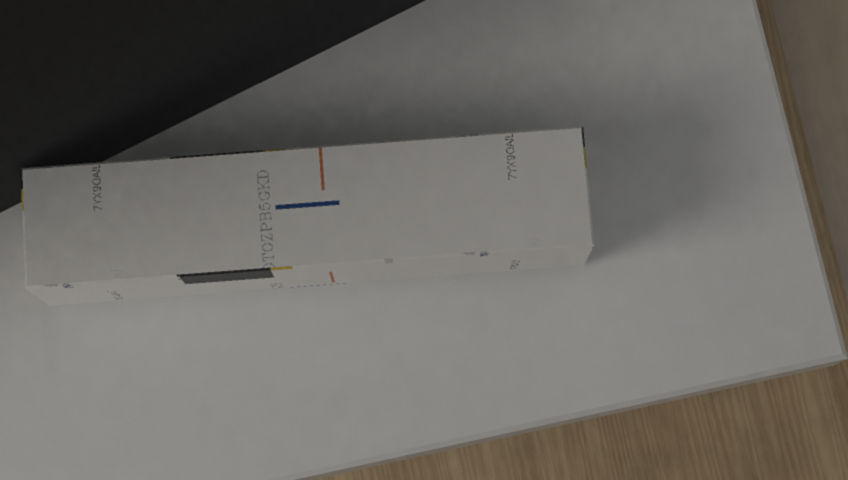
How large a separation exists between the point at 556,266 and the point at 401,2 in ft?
0.37

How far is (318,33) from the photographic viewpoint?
2.242ft

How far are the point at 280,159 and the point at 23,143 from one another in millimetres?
87

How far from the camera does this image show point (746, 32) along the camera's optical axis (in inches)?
27.94

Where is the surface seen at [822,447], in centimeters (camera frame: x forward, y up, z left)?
(141.3, -15.5, -29.7)

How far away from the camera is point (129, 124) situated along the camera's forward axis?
674 mm

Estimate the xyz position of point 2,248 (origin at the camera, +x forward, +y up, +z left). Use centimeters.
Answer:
(69.5, -0.3, 15.5)

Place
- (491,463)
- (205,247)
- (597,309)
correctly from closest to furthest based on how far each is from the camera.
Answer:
(205,247) < (597,309) < (491,463)

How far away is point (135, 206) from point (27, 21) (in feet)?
0.43

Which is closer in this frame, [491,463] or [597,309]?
[597,309]

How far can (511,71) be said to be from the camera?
70.7cm

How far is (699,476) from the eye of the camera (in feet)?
4.62

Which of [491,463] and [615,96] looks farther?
[491,463]

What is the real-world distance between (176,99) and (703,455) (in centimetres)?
82.3

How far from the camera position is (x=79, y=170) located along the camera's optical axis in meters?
0.65

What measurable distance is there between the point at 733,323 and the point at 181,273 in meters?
0.20

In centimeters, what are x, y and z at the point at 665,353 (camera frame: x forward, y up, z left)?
(68.9, -4.1, -8.8)

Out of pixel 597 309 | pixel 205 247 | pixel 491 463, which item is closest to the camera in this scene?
pixel 205 247

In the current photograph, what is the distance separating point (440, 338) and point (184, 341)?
0.09 metres

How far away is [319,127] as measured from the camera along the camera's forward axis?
0.70 m

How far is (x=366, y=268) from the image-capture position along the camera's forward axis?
66.2cm

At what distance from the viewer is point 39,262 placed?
0.65 metres

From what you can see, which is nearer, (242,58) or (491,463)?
(242,58)
